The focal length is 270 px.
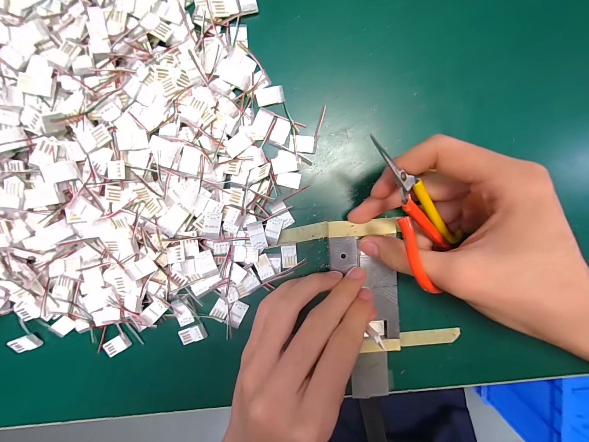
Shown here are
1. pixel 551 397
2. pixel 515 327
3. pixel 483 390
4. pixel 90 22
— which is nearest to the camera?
pixel 515 327

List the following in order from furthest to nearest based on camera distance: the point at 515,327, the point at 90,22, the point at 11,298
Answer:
the point at 11,298 → the point at 90,22 → the point at 515,327

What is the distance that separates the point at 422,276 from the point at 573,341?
77mm

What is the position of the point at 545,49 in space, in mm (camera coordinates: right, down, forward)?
(240, -164, 254)

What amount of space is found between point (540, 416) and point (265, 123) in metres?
0.872

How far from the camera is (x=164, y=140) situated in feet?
0.564

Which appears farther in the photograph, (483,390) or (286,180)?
(483,390)

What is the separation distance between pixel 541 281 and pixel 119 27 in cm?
28.0

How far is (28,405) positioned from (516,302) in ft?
2.297

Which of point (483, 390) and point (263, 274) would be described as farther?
point (483, 390)

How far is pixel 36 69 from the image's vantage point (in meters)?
0.162

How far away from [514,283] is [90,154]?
252mm

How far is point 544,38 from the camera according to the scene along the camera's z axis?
253 mm

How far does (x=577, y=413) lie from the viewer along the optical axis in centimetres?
71.9

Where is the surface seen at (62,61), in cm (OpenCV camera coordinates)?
(-14.2, -9.7, 16.2)

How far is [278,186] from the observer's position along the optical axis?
195 millimetres

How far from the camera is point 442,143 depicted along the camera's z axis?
14.2 cm

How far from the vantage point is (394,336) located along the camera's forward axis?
7.81 inches

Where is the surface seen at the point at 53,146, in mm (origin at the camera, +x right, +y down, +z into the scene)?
(-150, -47, 165)

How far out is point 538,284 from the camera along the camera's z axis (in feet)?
0.428

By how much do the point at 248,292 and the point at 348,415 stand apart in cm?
24.8

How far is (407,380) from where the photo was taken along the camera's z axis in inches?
8.31

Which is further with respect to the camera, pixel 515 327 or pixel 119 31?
pixel 119 31
